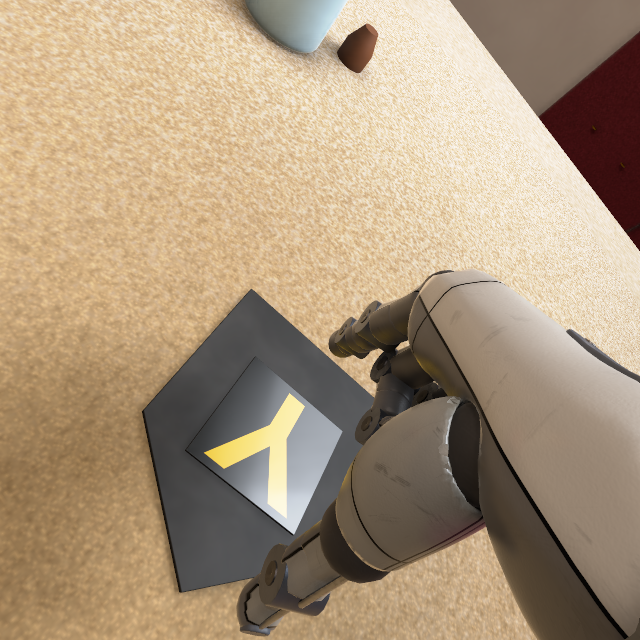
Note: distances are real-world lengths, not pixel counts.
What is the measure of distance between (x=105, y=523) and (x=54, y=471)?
0.031m

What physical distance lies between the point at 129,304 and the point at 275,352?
0.294 ft

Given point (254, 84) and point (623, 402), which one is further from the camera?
point (254, 84)

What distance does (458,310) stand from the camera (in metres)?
0.116

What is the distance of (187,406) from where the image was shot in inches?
9.47

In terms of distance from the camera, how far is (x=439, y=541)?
0.326 feet

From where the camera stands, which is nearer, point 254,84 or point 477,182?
point 254,84

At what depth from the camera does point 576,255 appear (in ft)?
2.248

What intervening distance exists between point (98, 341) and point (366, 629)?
206 millimetres

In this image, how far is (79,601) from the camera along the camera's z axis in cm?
18.3

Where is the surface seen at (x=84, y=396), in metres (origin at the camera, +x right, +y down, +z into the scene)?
(-0.111, 0.036, 0.217)

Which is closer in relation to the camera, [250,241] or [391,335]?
[391,335]

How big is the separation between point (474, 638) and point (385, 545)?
0.790ft

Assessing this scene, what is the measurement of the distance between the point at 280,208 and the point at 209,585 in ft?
0.836

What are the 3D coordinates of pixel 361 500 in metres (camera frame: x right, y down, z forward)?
(0.010, 0.042, 0.106)

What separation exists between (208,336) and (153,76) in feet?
0.698

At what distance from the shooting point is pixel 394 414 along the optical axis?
168 mm

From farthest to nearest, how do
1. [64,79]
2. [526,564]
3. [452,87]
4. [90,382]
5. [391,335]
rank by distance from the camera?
[452,87] > [64,79] > [90,382] > [391,335] > [526,564]

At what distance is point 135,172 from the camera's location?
11.52 inches

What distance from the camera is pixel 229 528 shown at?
0.739ft

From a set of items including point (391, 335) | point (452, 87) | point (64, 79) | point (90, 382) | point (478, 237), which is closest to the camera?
point (391, 335)

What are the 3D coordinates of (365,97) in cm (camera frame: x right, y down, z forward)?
(5.2, -25.3, 52.3)

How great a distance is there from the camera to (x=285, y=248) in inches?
13.36
